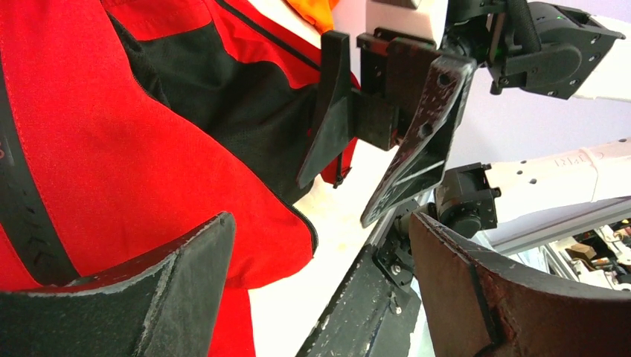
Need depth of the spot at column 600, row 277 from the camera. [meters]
Roughly 1.144 m from the viewpoint.
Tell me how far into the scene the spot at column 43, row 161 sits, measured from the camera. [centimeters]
It's 13.5 cm away.
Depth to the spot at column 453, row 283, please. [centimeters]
9.8 cm, roughly.
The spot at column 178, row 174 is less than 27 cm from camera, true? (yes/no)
yes
